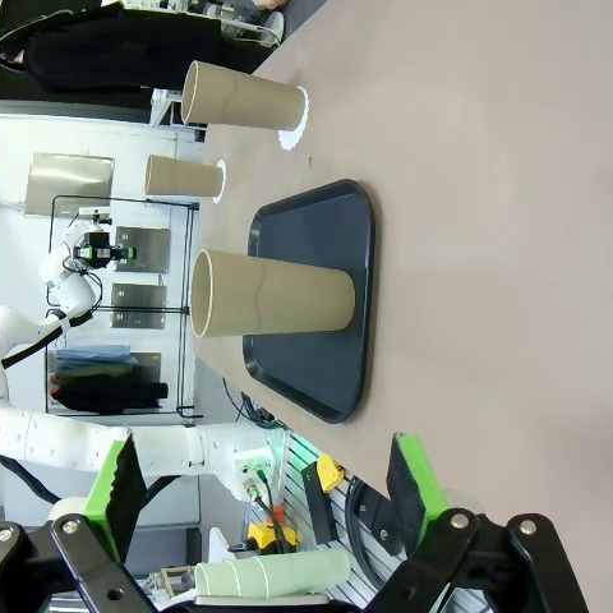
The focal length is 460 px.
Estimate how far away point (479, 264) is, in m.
0.32
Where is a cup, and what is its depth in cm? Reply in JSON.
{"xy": [243, 294], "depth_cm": 42.1}
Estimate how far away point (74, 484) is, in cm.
391.2
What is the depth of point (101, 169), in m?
4.03
